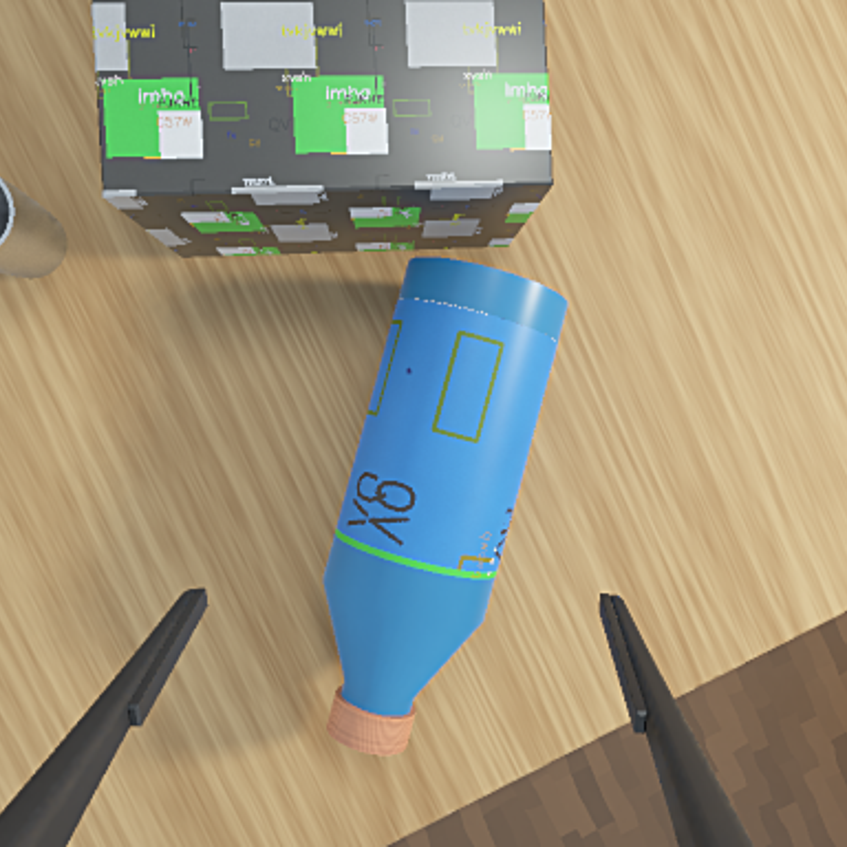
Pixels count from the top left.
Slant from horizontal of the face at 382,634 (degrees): 30
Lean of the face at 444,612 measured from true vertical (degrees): 66
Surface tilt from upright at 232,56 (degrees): 90
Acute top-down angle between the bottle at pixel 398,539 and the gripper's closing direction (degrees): 76
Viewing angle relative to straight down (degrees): 3
